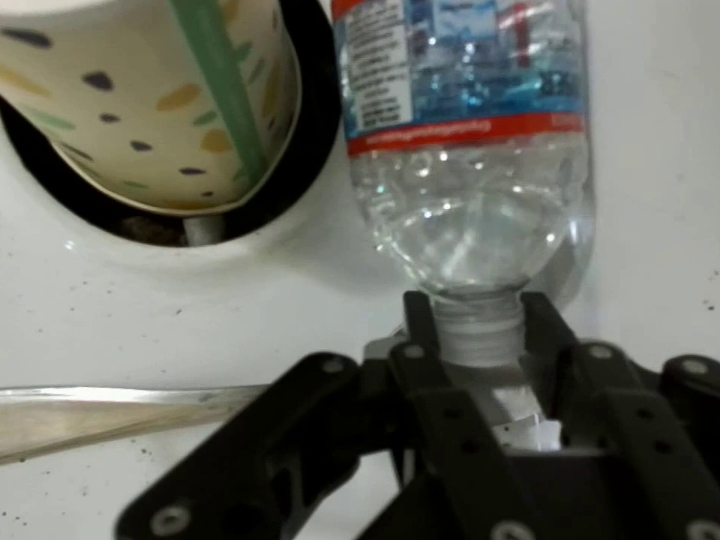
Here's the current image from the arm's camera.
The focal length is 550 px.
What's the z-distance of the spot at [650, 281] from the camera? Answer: 17 cm
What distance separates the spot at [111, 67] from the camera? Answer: 9 cm
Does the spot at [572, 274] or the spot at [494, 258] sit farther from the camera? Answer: The spot at [572, 274]
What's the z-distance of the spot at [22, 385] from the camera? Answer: 17 cm
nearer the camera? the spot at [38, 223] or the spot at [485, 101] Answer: The spot at [485, 101]
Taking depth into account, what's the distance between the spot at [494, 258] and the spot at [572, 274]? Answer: 5 cm
